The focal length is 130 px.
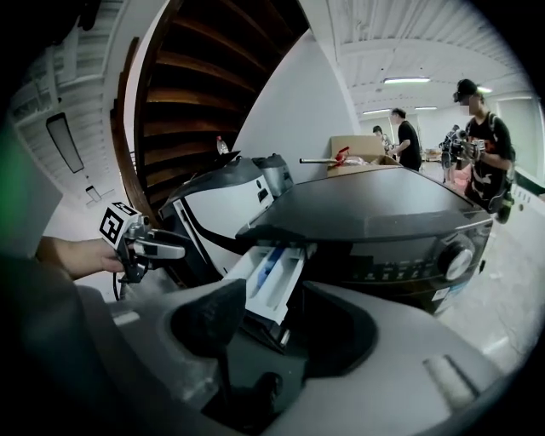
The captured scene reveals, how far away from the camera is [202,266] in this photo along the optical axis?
0.73 meters

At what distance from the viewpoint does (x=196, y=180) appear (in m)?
0.57

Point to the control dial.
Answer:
(456, 255)

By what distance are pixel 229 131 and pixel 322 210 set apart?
1.71 meters

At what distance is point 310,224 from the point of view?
10.98 inches

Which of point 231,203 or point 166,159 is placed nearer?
point 231,203

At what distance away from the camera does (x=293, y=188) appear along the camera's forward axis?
25.84 inches

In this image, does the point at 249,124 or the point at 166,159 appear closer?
the point at 166,159

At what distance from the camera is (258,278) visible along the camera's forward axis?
258mm

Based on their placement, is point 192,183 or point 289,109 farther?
point 289,109

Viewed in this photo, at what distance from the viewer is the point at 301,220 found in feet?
1.01

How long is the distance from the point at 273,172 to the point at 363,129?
5.32m

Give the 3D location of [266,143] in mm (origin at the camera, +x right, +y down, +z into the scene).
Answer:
(-71, -983, 1564)

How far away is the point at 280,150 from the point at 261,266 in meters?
1.61

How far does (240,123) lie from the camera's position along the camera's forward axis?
1.50 m

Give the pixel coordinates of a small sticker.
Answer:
(440,293)

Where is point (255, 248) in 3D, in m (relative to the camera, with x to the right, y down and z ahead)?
(-0.047, 0.083, 0.339)

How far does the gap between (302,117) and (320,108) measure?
23.3 cm

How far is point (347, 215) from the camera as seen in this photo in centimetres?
25.6
